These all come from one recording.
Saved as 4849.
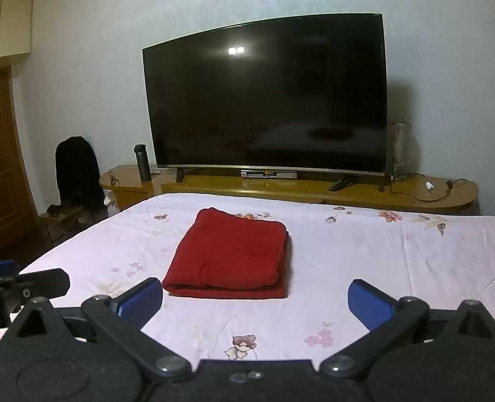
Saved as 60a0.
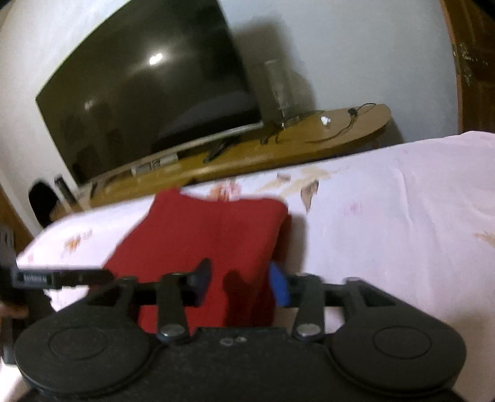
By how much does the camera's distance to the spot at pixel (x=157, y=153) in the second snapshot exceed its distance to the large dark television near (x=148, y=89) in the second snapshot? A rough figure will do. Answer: Approx. 18 cm
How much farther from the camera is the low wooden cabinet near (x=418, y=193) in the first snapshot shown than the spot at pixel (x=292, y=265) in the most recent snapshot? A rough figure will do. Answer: 83 cm
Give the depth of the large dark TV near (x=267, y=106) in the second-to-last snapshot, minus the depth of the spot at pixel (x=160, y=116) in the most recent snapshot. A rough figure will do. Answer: 37 cm
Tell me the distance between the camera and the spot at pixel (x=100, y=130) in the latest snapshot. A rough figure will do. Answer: Approx. 92 cm
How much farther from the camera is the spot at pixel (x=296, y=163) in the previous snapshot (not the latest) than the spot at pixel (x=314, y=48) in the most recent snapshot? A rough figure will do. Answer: 48 cm
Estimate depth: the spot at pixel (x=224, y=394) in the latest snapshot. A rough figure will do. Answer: Approx. 4 cm
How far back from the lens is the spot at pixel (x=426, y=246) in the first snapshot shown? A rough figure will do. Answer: Approx. 54 cm
